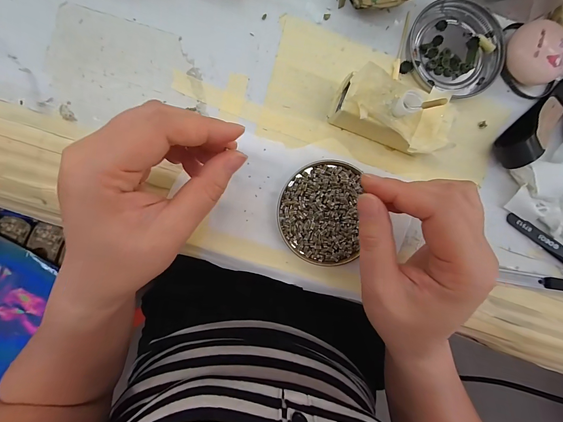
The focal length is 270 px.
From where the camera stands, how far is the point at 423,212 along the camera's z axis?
0.14m

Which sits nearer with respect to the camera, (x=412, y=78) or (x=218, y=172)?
(x=218, y=172)

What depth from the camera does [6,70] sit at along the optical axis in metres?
0.20

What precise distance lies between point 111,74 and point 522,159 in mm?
322

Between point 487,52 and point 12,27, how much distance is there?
37.1 centimetres

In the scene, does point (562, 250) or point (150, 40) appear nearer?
point (150, 40)

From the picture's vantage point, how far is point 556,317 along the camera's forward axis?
0.759ft

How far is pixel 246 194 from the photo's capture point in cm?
21.4

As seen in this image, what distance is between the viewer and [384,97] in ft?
0.62

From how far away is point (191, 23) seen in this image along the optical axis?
0.684 ft

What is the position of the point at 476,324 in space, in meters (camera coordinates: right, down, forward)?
(0.162, 0.094, 0.232)

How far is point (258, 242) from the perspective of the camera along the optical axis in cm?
21.6

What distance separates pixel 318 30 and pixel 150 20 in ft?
0.43

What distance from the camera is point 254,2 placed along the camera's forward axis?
0.21 metres

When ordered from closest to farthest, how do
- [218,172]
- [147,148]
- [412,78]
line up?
[147,148] → [218,172] → [412,78]

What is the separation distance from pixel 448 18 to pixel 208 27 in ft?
0.65

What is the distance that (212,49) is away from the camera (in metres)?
0.21

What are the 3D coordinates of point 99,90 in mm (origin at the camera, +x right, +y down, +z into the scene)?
(-138, -91, 204)

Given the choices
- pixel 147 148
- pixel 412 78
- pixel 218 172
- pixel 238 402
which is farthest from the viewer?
pixel 412 78

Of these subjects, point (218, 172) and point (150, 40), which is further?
point (150, 40)

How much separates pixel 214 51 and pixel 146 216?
144 millimetres

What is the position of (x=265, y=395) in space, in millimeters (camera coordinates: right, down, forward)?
(-12, 140, 214)
